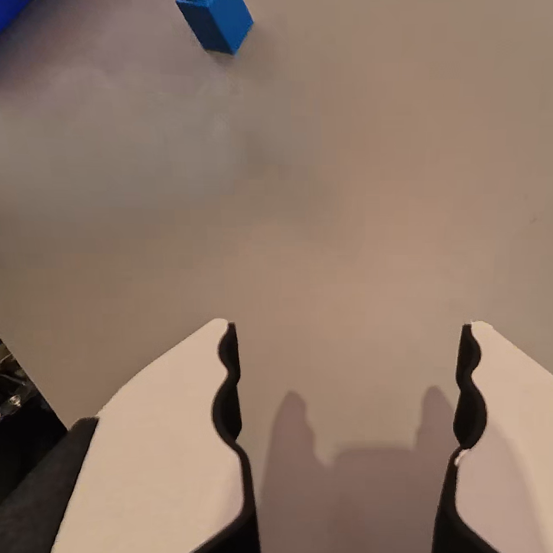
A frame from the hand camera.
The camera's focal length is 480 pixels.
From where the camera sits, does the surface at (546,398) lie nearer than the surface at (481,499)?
No

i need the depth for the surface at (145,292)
About 33.4 centimetres

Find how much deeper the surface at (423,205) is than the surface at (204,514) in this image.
About 20.9 centimetres

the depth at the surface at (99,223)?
About 37.8 centimetres

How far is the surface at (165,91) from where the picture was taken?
About 41.1 centimetres

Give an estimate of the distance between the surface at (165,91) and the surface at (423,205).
About 23.2 centimetres

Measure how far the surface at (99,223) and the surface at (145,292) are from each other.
About 7.5 centimetres

